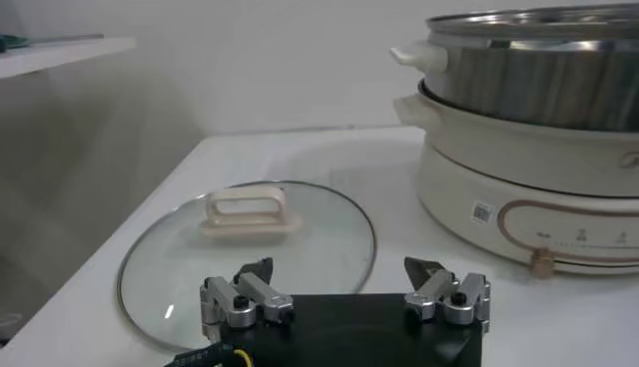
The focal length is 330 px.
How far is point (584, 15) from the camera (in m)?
0.414
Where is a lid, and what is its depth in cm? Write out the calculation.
Position in the image: (292, 221)
Opposite edges: (118, 301), (364, 213)
Size in pixels = √((364 - 118)² + (301 - 213)²) = 261 px
True size ≈ 28.5 cm
Depth = focal length × true size / size in pixels = 330 × 28.5 / 261 = 36.0 cm
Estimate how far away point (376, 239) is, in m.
0.381
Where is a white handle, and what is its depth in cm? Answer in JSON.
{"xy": [422, 55], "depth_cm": 31.3}
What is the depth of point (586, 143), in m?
0.244
